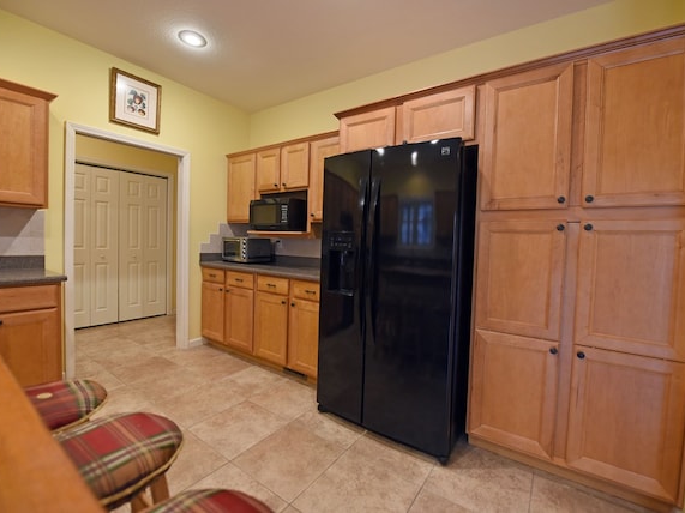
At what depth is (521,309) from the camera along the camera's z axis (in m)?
1.71

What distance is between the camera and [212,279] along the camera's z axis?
347cm

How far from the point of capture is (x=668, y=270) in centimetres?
139

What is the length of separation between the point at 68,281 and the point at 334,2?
2844 mm

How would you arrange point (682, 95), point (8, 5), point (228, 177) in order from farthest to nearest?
point (228, 177)
point (8, 5)
point (682, 95)

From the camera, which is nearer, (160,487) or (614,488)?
(160,487)

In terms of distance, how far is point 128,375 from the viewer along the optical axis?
9.12 feet

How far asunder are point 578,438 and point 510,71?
1.89 metres

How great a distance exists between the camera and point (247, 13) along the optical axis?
2212 mm

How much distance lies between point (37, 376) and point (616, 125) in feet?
11.7

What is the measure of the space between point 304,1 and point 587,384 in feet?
8.84

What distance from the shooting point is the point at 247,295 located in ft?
10.2

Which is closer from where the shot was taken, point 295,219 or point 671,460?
point 671,460

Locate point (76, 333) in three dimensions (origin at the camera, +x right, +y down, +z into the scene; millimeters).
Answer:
(-3121, 908, 3883)

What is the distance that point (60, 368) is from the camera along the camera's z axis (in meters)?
2.23

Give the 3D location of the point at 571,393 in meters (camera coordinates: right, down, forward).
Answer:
(1.13, 0.68, 1.59)

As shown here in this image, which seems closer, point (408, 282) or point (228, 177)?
point (408, 282)

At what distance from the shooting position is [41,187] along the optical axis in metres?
2.30

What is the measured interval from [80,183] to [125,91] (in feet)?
5.69

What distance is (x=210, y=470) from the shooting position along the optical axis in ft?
5.58

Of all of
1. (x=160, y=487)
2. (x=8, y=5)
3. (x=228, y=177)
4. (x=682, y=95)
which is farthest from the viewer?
(x=228, y=177)

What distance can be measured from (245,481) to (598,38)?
324 cm

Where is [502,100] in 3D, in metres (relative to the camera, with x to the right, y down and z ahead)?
(0.86, -0.84, 1.74)
